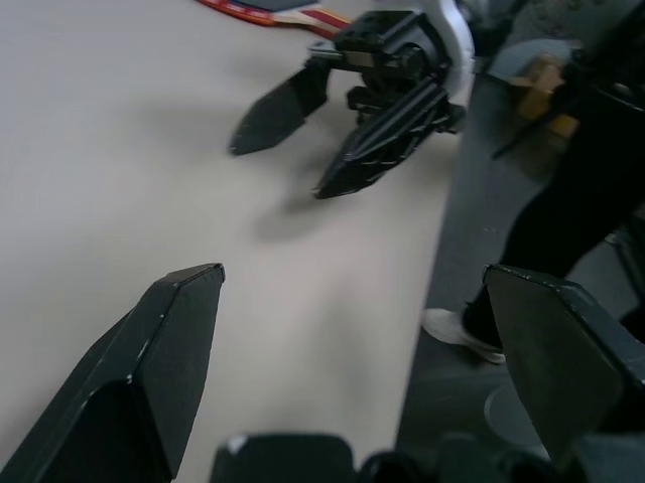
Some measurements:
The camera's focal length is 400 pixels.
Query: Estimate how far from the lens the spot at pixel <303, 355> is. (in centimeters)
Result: around 16.9cm
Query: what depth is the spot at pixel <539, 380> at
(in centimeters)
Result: around 7.8cm
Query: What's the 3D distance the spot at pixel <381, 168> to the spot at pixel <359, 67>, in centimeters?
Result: around 6.6cm
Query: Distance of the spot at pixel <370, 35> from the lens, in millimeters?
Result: around 195mm
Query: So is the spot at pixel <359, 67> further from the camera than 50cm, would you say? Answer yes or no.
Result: no
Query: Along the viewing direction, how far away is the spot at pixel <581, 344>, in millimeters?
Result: around 66mm
